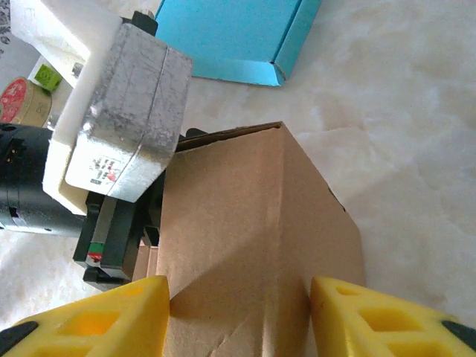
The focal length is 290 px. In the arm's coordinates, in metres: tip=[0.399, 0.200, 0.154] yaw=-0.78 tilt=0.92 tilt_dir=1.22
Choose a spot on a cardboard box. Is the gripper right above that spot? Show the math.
Cardboard box: at (255, 223)
Spot straight below the gripper: (240, 292)
Offset right in the image ≈ 0.009 m
Offset up in the image ≈ 0.019 m
Image right, in the arm's axes = (cos(yaw), sin(yaw)) = (cos(-0.78), sin(-0.78)) = (0.711, -0.703)
Image up, in the arm's axes = (-sin(yaw), cos(yaw)) = (0.703, 0.711)
Move = offset right × image right + offset up × image up = 0.009 × (0.711, -0.703) + 0.019 × (0.703, 0.711) = (0.020, 0.007) m
Target = tip + move = (0.399, 0.200) + (0.020, 0.007) = (0.419, 0.207) m
Distance to move = √(0.020² + 0.007²) = 0.021 m
Lined up (within 0.02 m)? 0.021 ≥ 0.02, so no
